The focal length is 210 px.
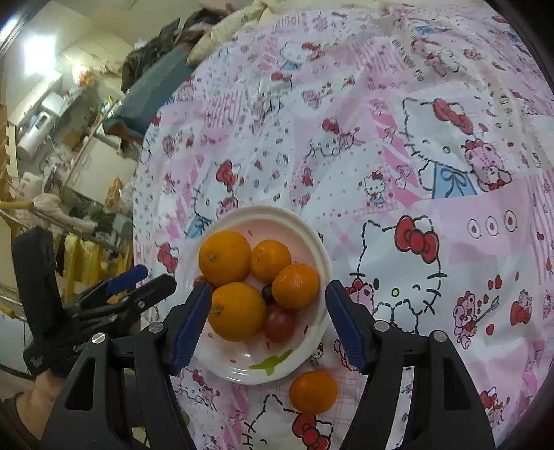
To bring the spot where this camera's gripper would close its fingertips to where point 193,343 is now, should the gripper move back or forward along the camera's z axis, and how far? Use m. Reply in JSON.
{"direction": "back", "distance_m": 0.046}

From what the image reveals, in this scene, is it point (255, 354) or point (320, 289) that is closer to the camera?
point (320, 289)

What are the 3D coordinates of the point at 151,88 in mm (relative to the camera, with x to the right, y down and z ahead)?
(-305, -371, 405)

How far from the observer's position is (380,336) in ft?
0.220

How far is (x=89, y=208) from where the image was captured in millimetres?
1616

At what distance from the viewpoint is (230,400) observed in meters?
0.190

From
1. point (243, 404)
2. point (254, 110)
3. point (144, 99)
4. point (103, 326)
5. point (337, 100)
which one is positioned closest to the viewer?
point (103, 326)

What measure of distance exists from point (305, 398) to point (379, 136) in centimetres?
26.5

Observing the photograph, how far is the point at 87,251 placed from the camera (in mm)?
1306

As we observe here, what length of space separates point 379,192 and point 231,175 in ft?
0.682

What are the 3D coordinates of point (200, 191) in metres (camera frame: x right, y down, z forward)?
(-0.109, -0.063, 0.329)

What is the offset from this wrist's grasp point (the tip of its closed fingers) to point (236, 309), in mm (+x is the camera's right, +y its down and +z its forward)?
(-30, 34, 52)

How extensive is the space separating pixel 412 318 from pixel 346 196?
13.1cm

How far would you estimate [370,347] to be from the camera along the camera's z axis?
6.6 cm

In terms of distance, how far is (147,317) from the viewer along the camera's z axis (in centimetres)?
29.6

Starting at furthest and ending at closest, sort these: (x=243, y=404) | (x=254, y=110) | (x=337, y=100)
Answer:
1. (x=254, y=110)
2. (x=337, y=100)
3. (x=243, y=404)

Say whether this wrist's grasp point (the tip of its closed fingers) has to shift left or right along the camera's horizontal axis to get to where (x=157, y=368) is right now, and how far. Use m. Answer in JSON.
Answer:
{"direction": "left", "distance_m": 0.038}

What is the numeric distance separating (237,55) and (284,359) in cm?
64.6

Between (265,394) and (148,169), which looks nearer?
(265,394)

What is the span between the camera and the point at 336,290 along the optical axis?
10.3 centimetres

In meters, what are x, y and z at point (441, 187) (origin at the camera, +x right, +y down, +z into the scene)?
(0.156, -0.039, 0.143)

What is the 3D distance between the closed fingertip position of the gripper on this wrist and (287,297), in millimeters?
52

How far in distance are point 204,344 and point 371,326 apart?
8.36 inches

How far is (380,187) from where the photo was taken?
7.19 inches

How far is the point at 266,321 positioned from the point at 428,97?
31.1 centimetres

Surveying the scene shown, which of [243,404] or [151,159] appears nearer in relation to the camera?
[243,404]

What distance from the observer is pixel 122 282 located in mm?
198
